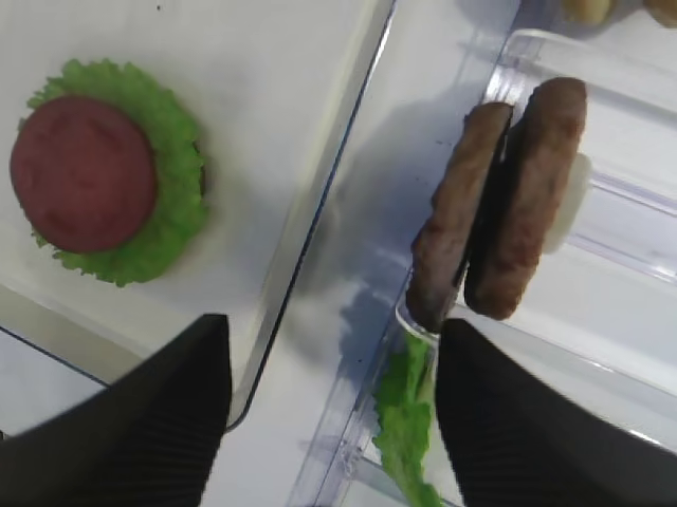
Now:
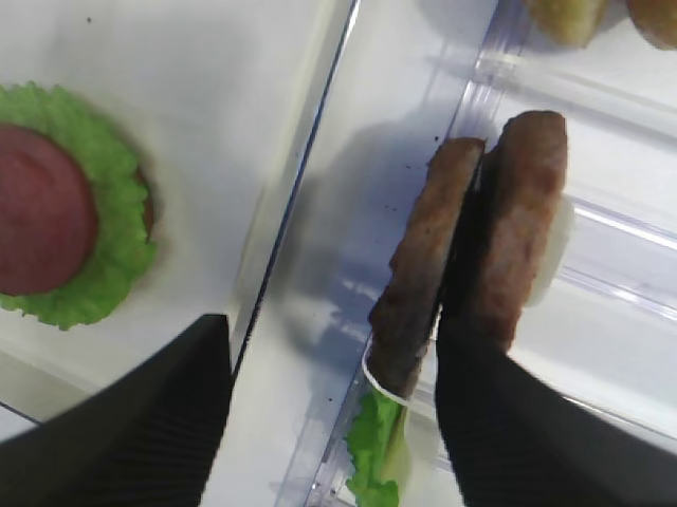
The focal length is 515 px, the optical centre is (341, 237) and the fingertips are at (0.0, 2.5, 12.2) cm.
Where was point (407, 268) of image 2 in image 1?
[446, 201]
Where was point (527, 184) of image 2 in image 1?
[552, 129]
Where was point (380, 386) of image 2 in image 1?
[414, 324]
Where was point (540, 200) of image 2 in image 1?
[562, 143]
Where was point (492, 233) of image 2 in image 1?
[521, 174]
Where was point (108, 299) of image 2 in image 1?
[162, 258]
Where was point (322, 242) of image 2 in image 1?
[354, 220]
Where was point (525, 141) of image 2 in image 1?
[551, 95]
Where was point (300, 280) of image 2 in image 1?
[332, 259]
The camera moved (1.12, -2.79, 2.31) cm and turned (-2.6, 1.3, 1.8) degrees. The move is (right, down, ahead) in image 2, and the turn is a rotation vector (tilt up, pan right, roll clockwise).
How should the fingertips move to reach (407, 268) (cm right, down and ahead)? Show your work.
In image 1: (446, 201)
Lens distortion: small
With the camera's turn undone = (446, 201) rotated by (2.6, -1.3, -1.8) degrees = (433, 175)
Shift in y = 175 - 268 = -93 px
Pixels from centre = 175 - 237 = -62 px
Depth = (focal length * move down - pixels from centre * move ahead) / shift = (515 * (-2.79) - (-62) * 2.31) / (-93) = (-1436.85 - (-143.22)) / (-93) = -1293.63 / (-93) = 13.9 cm
Right of the camera = (x - centre x) * depth / focal length = (407 - 341) * 13.9 / 515 = 1.8 cm
Down from the camera = (y - centre y) * depth / focal length = (268 - 237) * 13.9 / 515 = 0.8 cm
Offset = (right, down, depth) - fingertips = (1.8, 0.8, 13.9) - (0.0, 2.5, 12.2) = (1.8, -1.7, 1.7) cm
Would the fingertips close on that exact spot? no
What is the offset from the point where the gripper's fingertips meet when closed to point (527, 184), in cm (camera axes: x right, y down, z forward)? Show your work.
In image 1: (552, 129)
Lens distortion: small
With the camera's turn undone = (552, 129) rotated by (2.6, -1.3, -1.8) degrees = (537, 99)
Shift in y = 99 - 184 = -85 px
Pixels from centre = 99 - 237 = -138 px
Depth = (focal length * move down - pixels from centre * move ahead) / shift = (515 * (-2.79) - (-138) * 2.31) / (-85) = (-1436.85 - (-318.78)) / (-85) = -1118.07 / (-85) = 13.2 cm
Right of the camera = (x - centre x) * depth / focal length = (527 - 341) * 13.2 / 515 = 4.8 cm
Down from the camera = (y - centre y) * depth / focal length = (184 - 237) * 13.2 / 515 = -1.4 cm
Offset = (right, down, depth) - fingertips = (4.8, -1.4, 13.2) - (0.0, 2.5, 12.2) = (4.8, -3.9, 1.0) cm
Would the fingertips close on that exact spot? no
